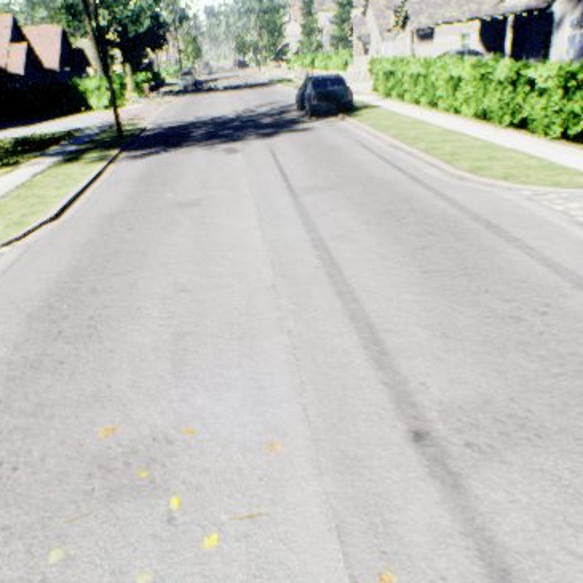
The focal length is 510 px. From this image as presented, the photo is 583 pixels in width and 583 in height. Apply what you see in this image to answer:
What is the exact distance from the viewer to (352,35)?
216 feet

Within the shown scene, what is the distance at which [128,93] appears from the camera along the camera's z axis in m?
58.7

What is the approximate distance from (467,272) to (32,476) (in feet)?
18.0

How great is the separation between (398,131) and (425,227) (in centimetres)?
926

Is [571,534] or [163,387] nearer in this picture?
[571,534]

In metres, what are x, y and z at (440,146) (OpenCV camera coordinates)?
(3.93, -3.90, 14.02)

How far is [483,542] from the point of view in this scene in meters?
3.23

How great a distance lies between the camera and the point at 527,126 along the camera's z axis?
1451 centimetres

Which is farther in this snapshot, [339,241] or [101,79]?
[101,79]

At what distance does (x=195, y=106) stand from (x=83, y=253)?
1095 inches

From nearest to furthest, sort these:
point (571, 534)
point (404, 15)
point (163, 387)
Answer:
point (571, 534) < point (163, 387) < point (404, 15)

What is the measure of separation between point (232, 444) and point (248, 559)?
107 centimetres

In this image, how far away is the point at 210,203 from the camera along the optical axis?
1103 cm

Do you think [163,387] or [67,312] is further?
[67,312]

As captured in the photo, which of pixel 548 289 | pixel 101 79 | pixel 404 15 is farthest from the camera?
pixel 404 15

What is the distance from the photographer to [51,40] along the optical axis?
5471 cm

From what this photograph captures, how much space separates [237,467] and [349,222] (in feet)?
19.3

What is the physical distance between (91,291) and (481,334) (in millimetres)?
5131

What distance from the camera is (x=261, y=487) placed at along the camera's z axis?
3.71 meters

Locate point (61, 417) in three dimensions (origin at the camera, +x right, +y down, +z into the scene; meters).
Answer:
(-2.13, 1.16, 4.57)

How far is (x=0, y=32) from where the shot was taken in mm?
41390

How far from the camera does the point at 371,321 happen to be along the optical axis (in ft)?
19.1

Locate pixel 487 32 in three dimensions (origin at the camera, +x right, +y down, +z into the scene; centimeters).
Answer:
(1400, -1864, 3797)
